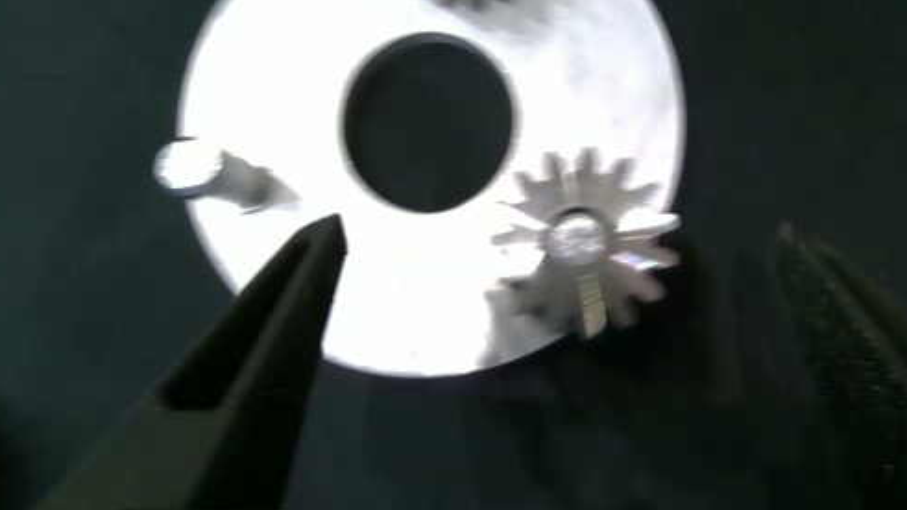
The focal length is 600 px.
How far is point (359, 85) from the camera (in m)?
0.17
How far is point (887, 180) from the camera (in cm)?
16.2
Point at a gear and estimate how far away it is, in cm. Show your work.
Location: (586, 220)
Opposite edges: (514, 214), (657, 269)
Apparent span = √((657 − 514)² + (269 − 214)²) = 153 px
Real span ≈ 3.2 cm
Distance from the camera = focal length × real span ÷ apparent span = 600 × 3.2 ÷ 153 = 12.5 cm
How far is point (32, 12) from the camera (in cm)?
17.8
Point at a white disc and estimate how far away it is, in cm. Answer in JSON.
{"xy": [322, 2], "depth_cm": 16.4}
